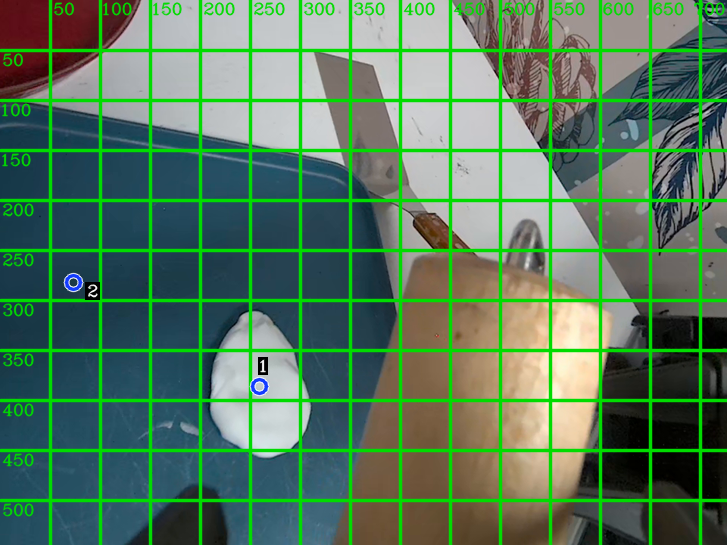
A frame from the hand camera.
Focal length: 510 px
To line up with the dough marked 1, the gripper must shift left.
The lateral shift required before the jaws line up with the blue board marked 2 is 19.8 cm to the left.
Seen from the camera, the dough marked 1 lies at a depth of 30.5 cm.
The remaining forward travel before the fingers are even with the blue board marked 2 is 17.2 cm.
